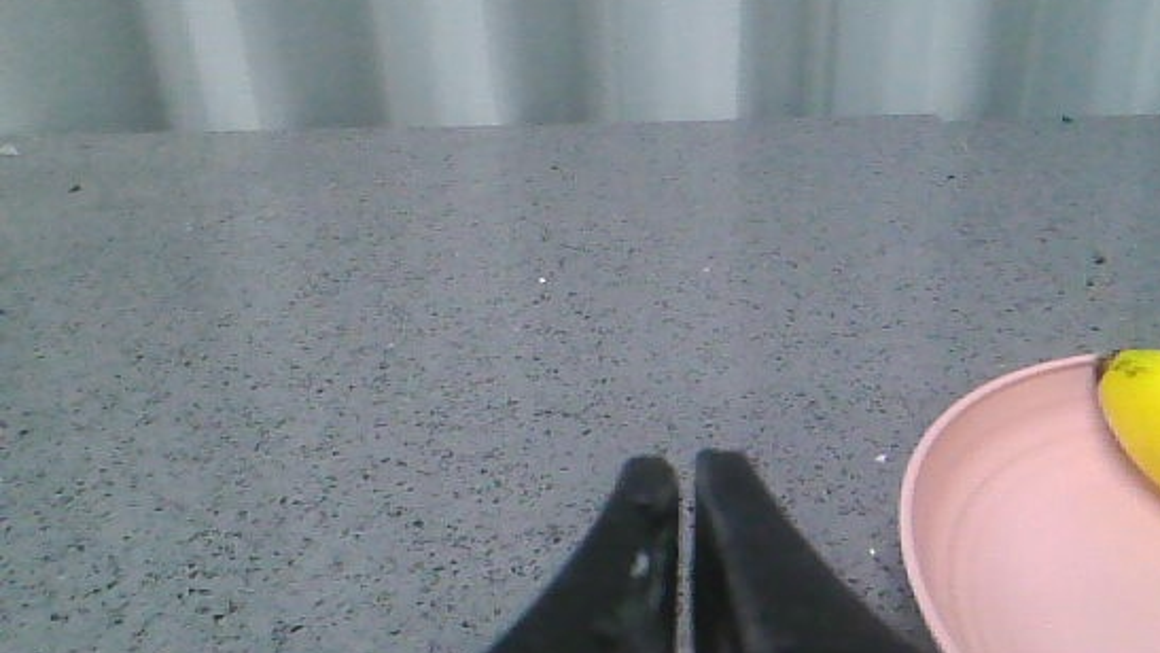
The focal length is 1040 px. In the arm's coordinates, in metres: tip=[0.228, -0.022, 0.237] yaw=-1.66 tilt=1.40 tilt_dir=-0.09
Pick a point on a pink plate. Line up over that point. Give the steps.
Pink plate: pixel (1076, 601)
Where the gripper would land: below the image
Error right in the image ≈ 0.117 m
Error up in the image ≈ 0.122 m
Image right, in the arm's axes = (cos(yaw), sin(yaw)) = (cos(-1.66), sin(-1.66)) = (-0.089, -0.996)
Image up, in the arm's axes = (-sin(yaw), cos(yaw)) = (0.996, -0.089)
Move = error right · image right + error up · image up = 0.117 · (-0.089, -0.996) + 0.122 · (0.996, -0.089) = (0.111, -0.127) m
Goal = tip + move = (0.228, -0.022) + (0.111, -0.127) = (0.339, -0.149) m
Distance to move = √(0.111² + (-0.127)²) = 0.169 m
Already lined up (within 0.02 m)? 0.169 ≥ 0.02, so no
